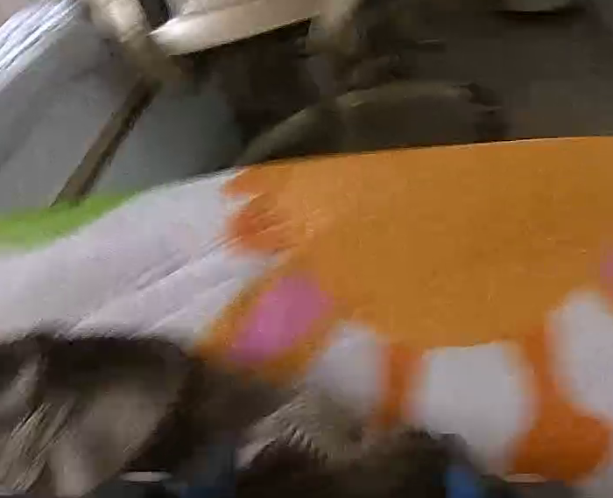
Which is farther away in this picture, pixel (525, 108) or pixel (45, 18)?
=> pixel (525, 108)
Find the distance between pixel (119, 376) and the camera. Report lengths in cm. Roughly is fine.
=> 19
Length of the straight line joining pixel (119, 376) and pixel (45, 18)? Report lengths in cm. Roughly is fine.
=> 108
Is it pixel (134, 213) or pixel (10, 78) that's closer to the camera?
=> pixel (134, 213)
Camera-to-pixel (352, 129) range? Report lengths in cm. Roughly is fine.
=> 127
how about pixel (483, 16), is it farther than 90 cm from the camera
True or false?
=> true
